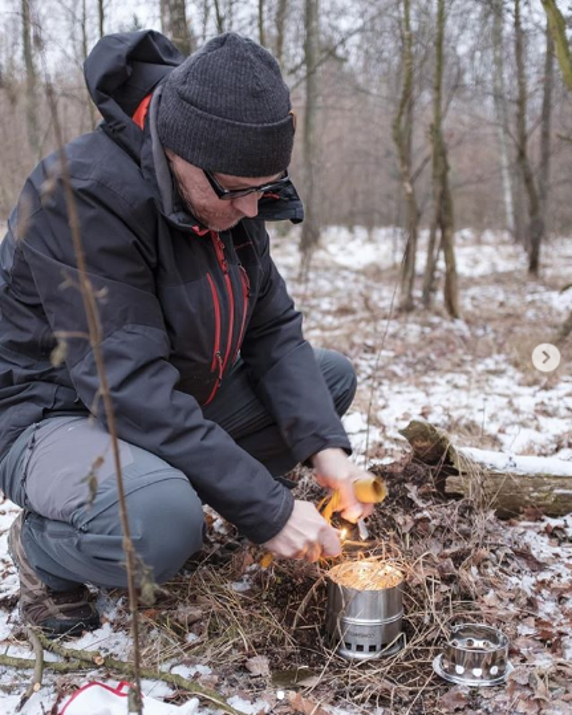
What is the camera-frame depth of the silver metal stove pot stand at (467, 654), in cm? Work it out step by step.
Edges: (432, 663), (509, 663)
Real span across the view ~ 23.1 cm
Apparent span = 509 - 432 = 77 px
Focal length ~ 710 px
Depth = focal length * real span / apparent span = 710 * 23.1 / 77 = 213.0 cm
